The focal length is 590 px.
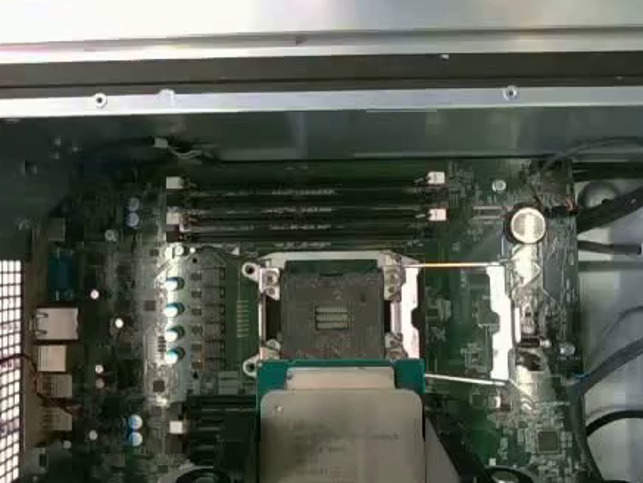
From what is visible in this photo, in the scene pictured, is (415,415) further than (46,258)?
No

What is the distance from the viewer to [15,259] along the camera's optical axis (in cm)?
29.6

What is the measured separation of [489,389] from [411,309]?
6.4 centimetres

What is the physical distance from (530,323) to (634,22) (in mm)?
204

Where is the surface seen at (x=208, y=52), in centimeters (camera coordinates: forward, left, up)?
(36.6, 7.3, 12.1)

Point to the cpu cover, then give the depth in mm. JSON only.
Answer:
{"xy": [498, 321], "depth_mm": 334}

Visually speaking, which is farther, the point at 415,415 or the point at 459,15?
the point at 459,15

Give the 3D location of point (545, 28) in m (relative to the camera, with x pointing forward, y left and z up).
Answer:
(0.368, -0.142, 0.136)

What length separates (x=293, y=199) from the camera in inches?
13.37

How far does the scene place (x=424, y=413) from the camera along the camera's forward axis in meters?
0.16

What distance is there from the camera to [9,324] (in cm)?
29.0

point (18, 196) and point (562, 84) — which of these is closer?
point (562, 84)

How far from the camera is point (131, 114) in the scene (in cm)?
19.4

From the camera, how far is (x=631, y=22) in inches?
14.49

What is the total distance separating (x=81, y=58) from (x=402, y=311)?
0.842ft

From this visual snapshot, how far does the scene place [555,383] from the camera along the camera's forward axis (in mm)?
340

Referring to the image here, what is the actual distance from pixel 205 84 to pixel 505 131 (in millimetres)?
156

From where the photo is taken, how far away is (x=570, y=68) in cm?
19.4
